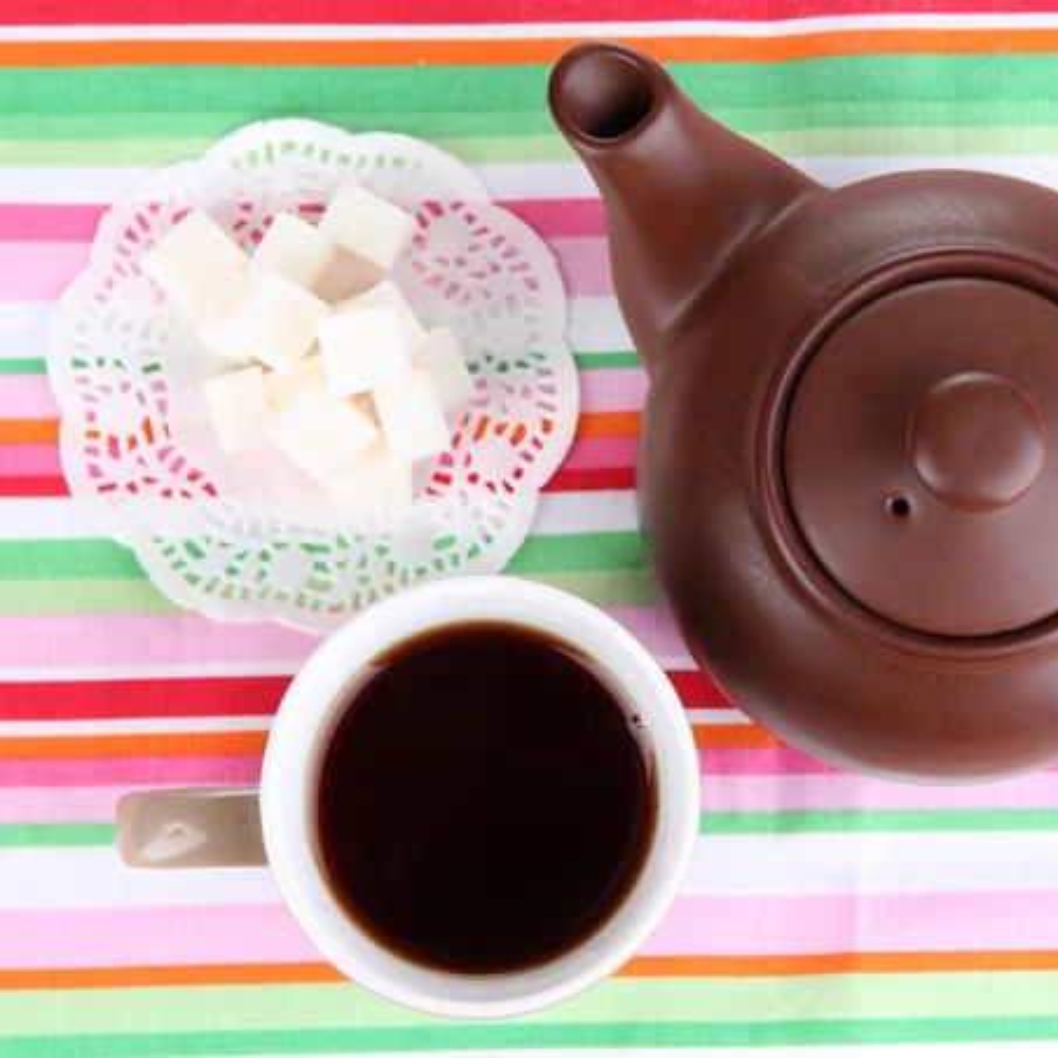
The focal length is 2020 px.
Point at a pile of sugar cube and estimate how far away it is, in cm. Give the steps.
Position in the image: (319, 345)
Edges: (200, 211), (415, 459)
Span in the image = √((415 − 200)² + (459 − 211)²) = 328 px
Physical span ≈ 7.0 cm
Distance = focal length × physical span / span in the image = 2020 × 7.0 / 328 = 43.1 cm
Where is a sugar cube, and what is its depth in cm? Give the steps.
Position in the image: (324, 434)
Edges: (279, 420), (368, 448)
Span in the image = √((368 − 279)² + (448 − 420)²) = 93 px
Physical span ≈ 2.0 cm
Distance = focal length × physical span / span in the image = 2020 × 2.0 / 93 = 43.4 cm
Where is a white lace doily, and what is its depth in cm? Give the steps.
Position in the image: (242, 497)
Edges: (64, 459), (565, 314)
Span in the image = √((565 − 64)² + (459 − 314)²) = 522 px
Physical span ≈ 11.4 cm
Distance = focal length × physical span / span in the image = 2020 × 11.4 / 522 = 44.1 cm
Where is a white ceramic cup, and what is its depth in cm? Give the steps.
Position in the image: (296, 782)
Edges: (118, 839), (694, 768)
Span in the image = √((694 − 118)² + (839 − 768)²) = 580 px
Physical span ≈ 10.9 cm
Distance = focal length × physical span / span in the image = 2020 × 10.9 / 580 = 38.0 cm
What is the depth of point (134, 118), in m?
0.45
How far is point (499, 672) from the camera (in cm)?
40.3
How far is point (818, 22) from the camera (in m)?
0.46
